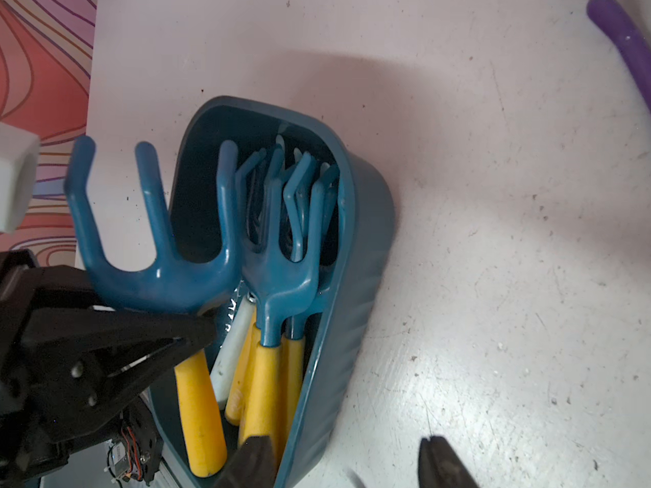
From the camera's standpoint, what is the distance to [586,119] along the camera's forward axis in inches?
5.97

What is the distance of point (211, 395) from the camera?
218 mm

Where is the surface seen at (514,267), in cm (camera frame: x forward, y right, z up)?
(17.0, 9.9, -1.1)

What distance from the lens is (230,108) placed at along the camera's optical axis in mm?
233

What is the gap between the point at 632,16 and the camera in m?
0.142

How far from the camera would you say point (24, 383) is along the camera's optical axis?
6.21 inches

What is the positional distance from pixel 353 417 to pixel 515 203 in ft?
0.550

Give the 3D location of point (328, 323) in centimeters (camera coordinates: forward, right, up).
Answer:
(17.6, 0.2, -3.9)

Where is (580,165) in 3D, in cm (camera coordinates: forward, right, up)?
(15.3, 12.0, 3.4)

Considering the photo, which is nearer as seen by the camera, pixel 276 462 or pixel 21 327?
pixel 21 327

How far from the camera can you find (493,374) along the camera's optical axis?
0.577 ft

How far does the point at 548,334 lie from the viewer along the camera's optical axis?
0.160 m

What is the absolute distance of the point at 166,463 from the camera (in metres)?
0.409

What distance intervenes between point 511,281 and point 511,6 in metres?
0.132

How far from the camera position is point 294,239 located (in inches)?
8.68

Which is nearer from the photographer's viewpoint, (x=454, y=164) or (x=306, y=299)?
(x=454, y=164)

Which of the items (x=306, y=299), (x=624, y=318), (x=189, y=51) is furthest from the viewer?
(x=189, y=51)

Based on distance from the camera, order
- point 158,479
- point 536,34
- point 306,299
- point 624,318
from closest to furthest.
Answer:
point 624,318 < point 536,34 < point 306,299 < point 158,479

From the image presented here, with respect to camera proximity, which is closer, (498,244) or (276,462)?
(498,244)

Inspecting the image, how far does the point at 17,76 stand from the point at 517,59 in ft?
2.163

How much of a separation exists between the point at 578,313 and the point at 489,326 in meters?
0.042

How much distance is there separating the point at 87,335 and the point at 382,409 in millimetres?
168
